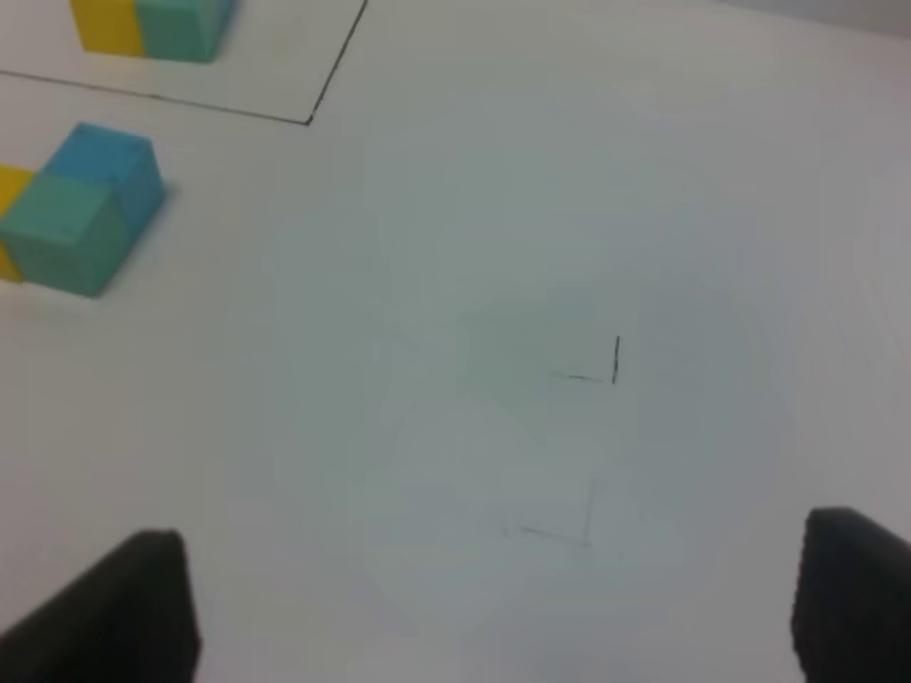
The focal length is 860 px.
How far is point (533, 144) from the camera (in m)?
0.54
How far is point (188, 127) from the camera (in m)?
0.52
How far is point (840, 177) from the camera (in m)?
0.54
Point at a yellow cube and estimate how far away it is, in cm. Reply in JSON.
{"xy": [106, 22], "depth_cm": 53.5}
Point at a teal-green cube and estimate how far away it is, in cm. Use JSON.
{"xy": [64, 231], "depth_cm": 41.4}
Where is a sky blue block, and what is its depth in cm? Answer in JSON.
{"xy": [108, 157], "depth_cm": 44.5}
